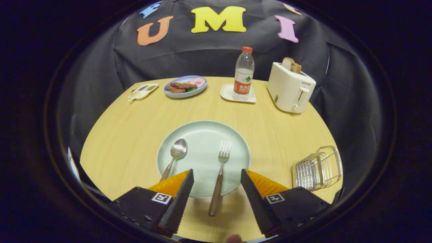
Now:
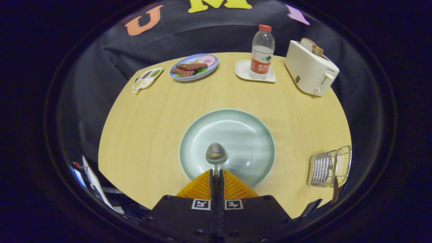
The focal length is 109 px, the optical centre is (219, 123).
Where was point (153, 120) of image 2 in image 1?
[140, 126]
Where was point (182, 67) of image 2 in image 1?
[175, 85]
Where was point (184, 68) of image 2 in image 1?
[177, 86]
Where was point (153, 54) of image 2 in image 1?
[153, 70]
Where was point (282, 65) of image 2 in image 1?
[264, 88]
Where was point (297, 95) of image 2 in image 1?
[276, 113]
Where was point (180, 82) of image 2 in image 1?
[171, 98]
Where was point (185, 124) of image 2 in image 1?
[167, 132]
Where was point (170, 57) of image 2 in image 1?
[166, 76]
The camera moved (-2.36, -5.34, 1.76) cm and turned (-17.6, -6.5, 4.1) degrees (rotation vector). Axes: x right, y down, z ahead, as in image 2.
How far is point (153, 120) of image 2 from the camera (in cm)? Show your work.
Match in image 1: (140, 126)
Lens distortion: too large to triangulate
Depth by eye: about 30.4 cm
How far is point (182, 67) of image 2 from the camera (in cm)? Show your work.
Match in image 1: (175, 85)
Lens distortion: too large to triangulate
Depth by eye: about 36.2 cm
